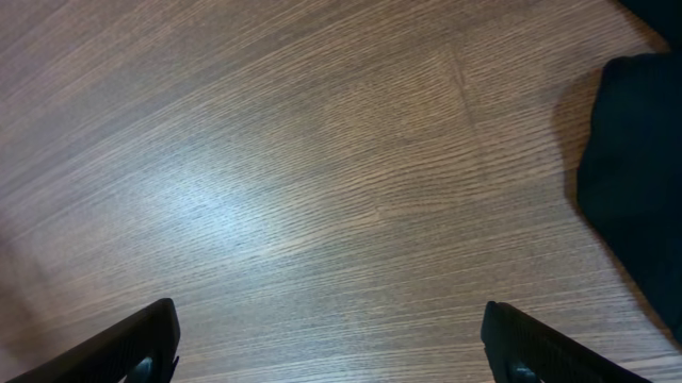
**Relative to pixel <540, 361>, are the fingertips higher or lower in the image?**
higher

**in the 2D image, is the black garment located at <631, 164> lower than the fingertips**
no

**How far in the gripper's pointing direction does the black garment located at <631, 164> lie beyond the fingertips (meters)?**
0.108

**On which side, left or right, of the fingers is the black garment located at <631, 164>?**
right

